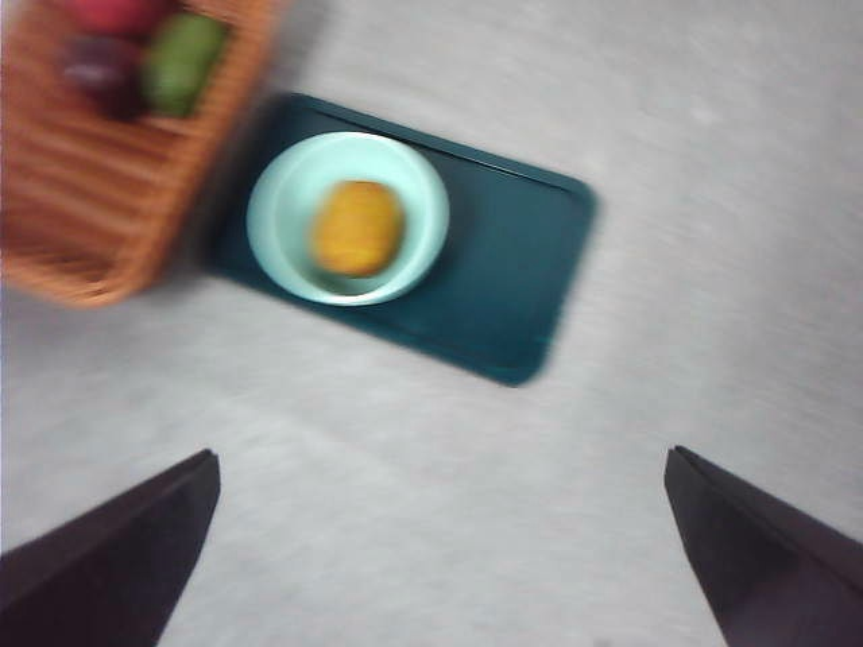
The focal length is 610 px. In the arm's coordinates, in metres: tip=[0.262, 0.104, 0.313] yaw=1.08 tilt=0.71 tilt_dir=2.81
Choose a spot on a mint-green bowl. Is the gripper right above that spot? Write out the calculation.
Mint-green bowl: at (283, 216)
Spot straight below the gripper: (496, 511)
Error right in the picture ≈ -0.137 m
Error up in the picture ≈ 0.186 m
Picture right, in the arm's axes = (cos(yaw), sin(yaw)) = (cos(1.08), sin(1.08)) = (0.471, 0.882)
Picture up, in the arm's axes = (-sin(yaw), cos(yaw)) = (-0.882, 0.471)
Move = error right × picture right + error up × picture up = -0.137 × (0.471, 0.882) + 0.186 × (-0.882, 0.471) = (-0.229, -0.033) m
New position = tip + move = (0.262, 0.104) + (-0.229, -0.033) = (0.033, 0.071) m
Distance to move = √((-0.229)² + (-0.033)²) = 0.231 m
Lined up (within 0.02 m)? 0.231 ≥ 0.02, so no
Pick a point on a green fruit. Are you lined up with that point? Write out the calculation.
Green fruit: at (182, 59)
Spot straight below the gripper: (496, 511)
Error right in the picture ≈ -0.213 m
Error up in the picture ≈ 0.300 m
Picture right, in the arm's axes = (cos(yaw), sin(yaw)) = (cos(1.08), sin(1.08)) = (0.471, 0.882)
Picture up, in the arm's axes = (-sin(yaw), cos(yaw)) = (-0.882, 0.471)
Move = error right × picture right + error up × picture up = -0.213 × (0.471, 0.882) + 0.300 × (-0.882, 0.471) = (-0.365, -0.047) m
New position = tip + move = (0.262, 0.104) + (-0.365, -0.047) = (-0.103, 0.057) m
Distance to move = √((-0.365)² + (-0.047)²) = 0.368 m
Lined up (within 0.02 m)? 0.368 ≥ 0.02, so no
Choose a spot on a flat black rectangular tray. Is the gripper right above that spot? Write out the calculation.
Flat black rectangular tray: at (498, 283)
Spot straight below the gripper: (496, 511)
Error right in the picture ≈ 0.005 m
Error up in the picture ≈ 0.154 m
Picture right, in the arm's axes = (cos(yaw), sin(yaw)) = (cos(1.08), sin(1.08)) = (0.471, 0.882)
Picture up, in the arm's axes = (-sin(yaw), cos(yaw)) = (-0.882, 0.471)
Move = error right × picture right + error up × picture up = 0.005 × (0.471, 0.882) + 0.154 × (-0.882, 0.471) = (-0.133, 0.077) m
New position = tip + move = (0.262, 0.104) + (-0.133, 0.077) = (0.129, 0.181) m
Distance to move = √((-0.133)² + 0.077²) = 0.154 m
Lined up (within 0.02 m)? 0.154 ≥ 0.02, so no
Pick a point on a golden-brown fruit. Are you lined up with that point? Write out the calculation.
Golden-brown fruit: at (359, 227)
Spot straight below the gripper: (496, 511)
Error right in the picture ≈ -0.084 m
Error up in the picture ≈ 0.175 m
Picture right, in the arm's axes = (cos(yaw), sin(yaw)) = (cos(1.08), sin(1.08)) = (0.471, 0.882)
Picture up, in the arm's axes = (-sin(yaw), cos(yaw)) = (-0.882, 0.471)
Move = error right × picture right + error up × picture up = -0.084 × (0.471, 0.882) + 0.175 × (-0.882, 0.471) = (-0.194, 0.008) m
New position = tip + move = (0.262, 0.104) + (-0.194, 0.008) = (0.068, 0.112) m
Distance to move = √((-0.194)² + 0.008²) = 0.194 m
Lined up (within 0.02 m)? 0.194 ≥ 0.02, so no
